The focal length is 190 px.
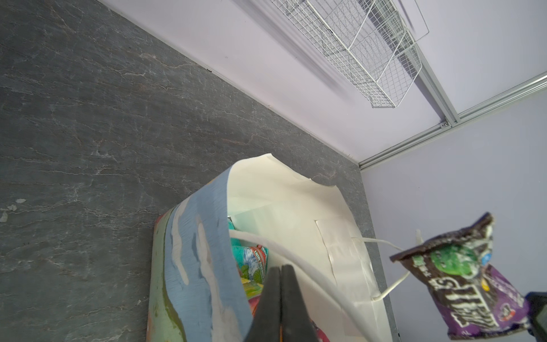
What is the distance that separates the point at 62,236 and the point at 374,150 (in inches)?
38.96

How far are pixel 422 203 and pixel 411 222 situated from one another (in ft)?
0.265

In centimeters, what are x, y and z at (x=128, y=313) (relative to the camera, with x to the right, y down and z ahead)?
(-20.3, 18.6, 26.4)

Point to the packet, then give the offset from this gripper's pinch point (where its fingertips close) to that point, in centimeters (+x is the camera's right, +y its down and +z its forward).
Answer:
[473,290], offset (12.1, 1.9, 2.2)

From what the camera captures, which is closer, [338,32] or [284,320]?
[284,320]

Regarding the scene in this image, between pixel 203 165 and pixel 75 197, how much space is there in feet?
0.651

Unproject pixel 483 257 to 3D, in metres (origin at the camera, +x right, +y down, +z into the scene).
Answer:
(0.117, 0.047, 0.108)

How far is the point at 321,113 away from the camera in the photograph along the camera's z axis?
70.8cm

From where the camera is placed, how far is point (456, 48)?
1.712 feet

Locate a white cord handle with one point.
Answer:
[322, 281]

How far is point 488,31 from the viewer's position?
0.490 metres

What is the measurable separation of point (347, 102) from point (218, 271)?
2.249ft

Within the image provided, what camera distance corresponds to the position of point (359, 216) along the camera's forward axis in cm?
76.0

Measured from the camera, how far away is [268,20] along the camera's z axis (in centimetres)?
48.5

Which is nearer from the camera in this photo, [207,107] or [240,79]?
[207,107]

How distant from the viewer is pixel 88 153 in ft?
0.989

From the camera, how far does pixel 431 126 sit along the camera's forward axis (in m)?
0.770

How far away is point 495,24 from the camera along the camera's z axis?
0.477m

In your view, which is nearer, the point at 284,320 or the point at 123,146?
the point at 284,320
